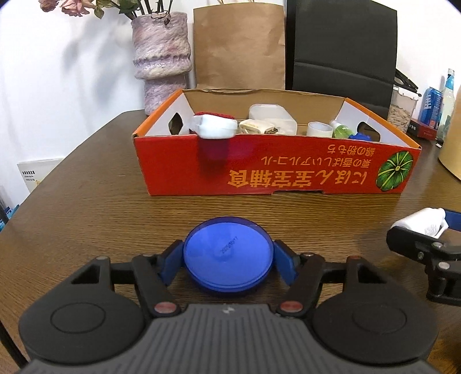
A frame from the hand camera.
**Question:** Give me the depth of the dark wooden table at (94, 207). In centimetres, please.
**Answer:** 21 cm.

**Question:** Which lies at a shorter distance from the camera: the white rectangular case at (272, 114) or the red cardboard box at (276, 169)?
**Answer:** The red cardboard box.

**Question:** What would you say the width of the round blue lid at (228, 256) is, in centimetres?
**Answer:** 6 cm.

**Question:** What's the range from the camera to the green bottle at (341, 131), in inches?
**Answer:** 13 in.

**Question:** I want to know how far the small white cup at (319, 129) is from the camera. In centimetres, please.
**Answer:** 35 cm.

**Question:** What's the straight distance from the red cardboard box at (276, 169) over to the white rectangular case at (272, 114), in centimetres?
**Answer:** 17 cm.

